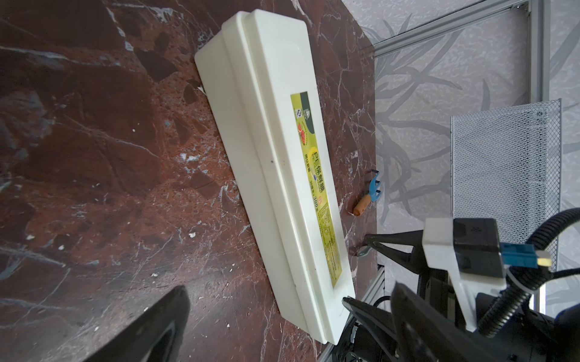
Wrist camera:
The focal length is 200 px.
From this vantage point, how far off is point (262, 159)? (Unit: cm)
19.3 cm.
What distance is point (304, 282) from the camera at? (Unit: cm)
23.1 cm.
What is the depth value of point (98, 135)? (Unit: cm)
14.9 cm.
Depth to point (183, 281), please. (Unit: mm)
195 mm.
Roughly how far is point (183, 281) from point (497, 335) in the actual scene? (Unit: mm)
292 mm.
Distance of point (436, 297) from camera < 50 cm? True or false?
True.
